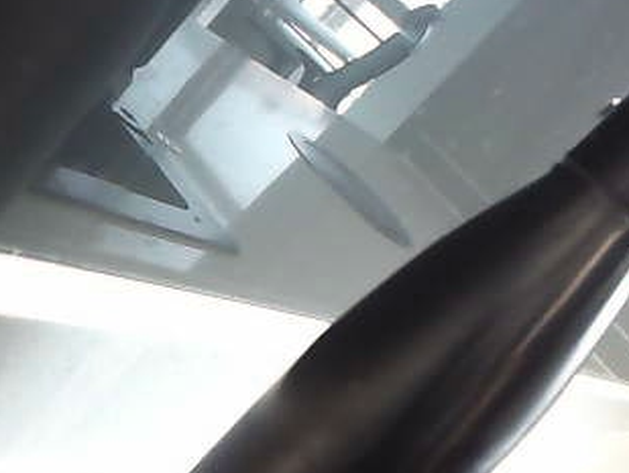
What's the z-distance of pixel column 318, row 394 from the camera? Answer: 6.8 inches
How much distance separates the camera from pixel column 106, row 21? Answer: 7.2 inches
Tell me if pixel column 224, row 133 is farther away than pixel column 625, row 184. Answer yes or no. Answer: yes
